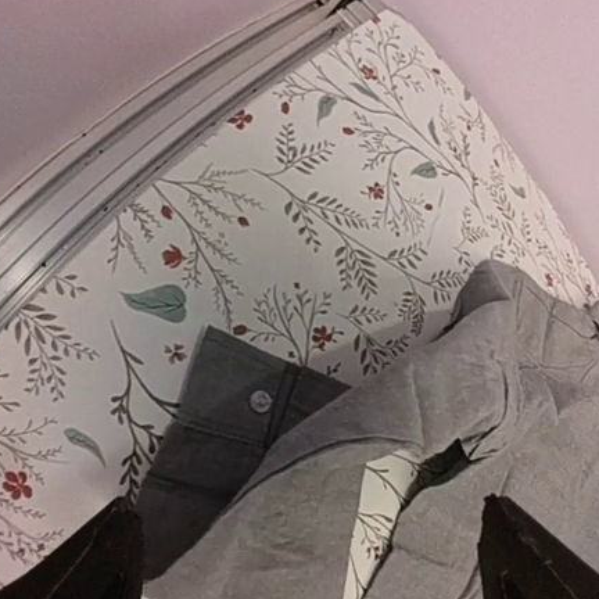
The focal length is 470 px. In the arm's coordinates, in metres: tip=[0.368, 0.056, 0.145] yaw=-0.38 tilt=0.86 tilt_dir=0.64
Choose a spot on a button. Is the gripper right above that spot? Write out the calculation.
Button: at (261, 400)
Going straight down, the gripper lands at: (159, 458)
Error right in the image ≈ 0.052 m
Error up in the image ≈ 0.031 m
Image right, in the arm's axes = (cos(yaw), sin(yaw)) = (cos(-0.38), sin(-0.38)) = (0.929, -0.371)
Image up, in the arm's axes = (-sin(yaw), cos(yaw)) = (0.371, 0.929)
Move = error right * image right + error up * image up = 0.052 * (0.929, -0.371) + 0.031 * (0.371, 0.929) = (0.060, 0.010) m
Target = tip + move = (0.368, 0.056) + (0.060, 0.010) = (0.428, 0.066) m
Distance to move = sqrt(0.060^2 + 0.010^2) = 0.061 m
Lined up (within 0.02 m)? 0.061 >= 0.02, so no
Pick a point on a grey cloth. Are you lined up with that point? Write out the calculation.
Grey cloth: at (531, 383)
Going straight down, the gripper lands at: (159, 458)
Error right in the image ≈ 0.307 m
Error up in the image ≈ 0.041 m
Image right, in the arm's axes = (cos(yaw), sin(yaw)) = (cos(-0.38), sin(-0.38)) = (0.929, -0.371)
Image up, in the arm's axes = (-sin(yaw), cos(yaw)) = (0.371, 0.929)
Move = error right * image right + error up * image up = 0.307 * (0.929, -0.371) + 0.041 * (0.371, 0.929) = (0.300, -0.076) m
Target = tip + move = (0.368, 0.056) + (0.300, -0.076) = (0.668, -0.020) m
Distance to move = sqrt(0.300^2 + (-0.076)^2) = 0.309 m
Lined up (within 0.02 m)? 0.309 >= 0.02, so no
